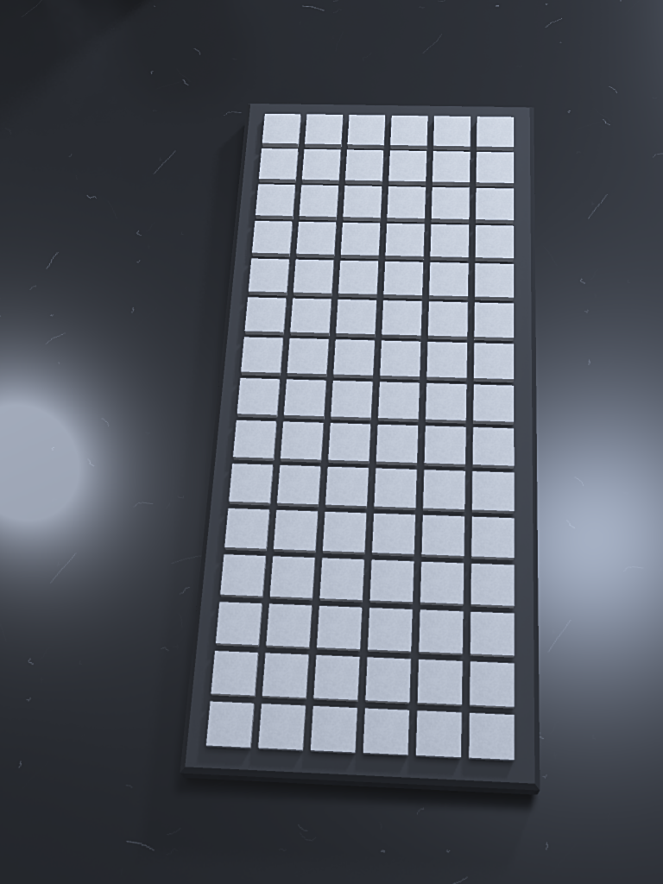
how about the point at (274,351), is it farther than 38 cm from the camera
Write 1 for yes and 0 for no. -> 1
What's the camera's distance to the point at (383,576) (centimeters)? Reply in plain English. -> About 49.6 cm from the camera.
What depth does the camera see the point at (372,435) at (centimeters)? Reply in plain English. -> Roughly 52.3 cm from the viewpoint.
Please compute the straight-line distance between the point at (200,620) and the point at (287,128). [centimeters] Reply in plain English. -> approx 22.8 cm
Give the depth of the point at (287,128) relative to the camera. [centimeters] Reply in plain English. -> I'd say 58.3 cm.
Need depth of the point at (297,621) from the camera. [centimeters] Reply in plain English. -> I'd say 49.1 cm.
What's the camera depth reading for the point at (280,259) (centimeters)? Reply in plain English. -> About 55.6 cm from the camera.
